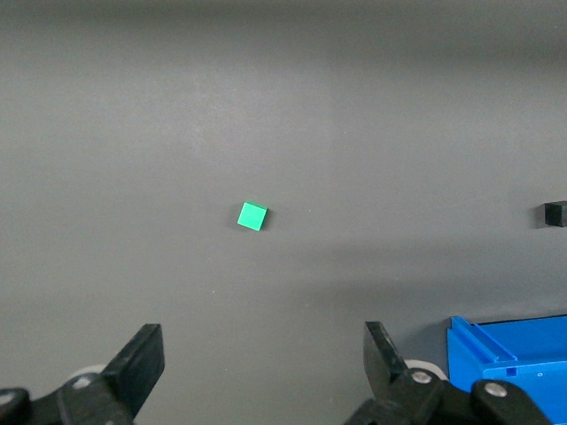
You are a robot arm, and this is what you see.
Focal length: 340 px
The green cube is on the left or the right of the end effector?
Left.
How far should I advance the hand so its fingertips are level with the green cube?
About 0.384 metres.
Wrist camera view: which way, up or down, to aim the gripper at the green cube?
Up.
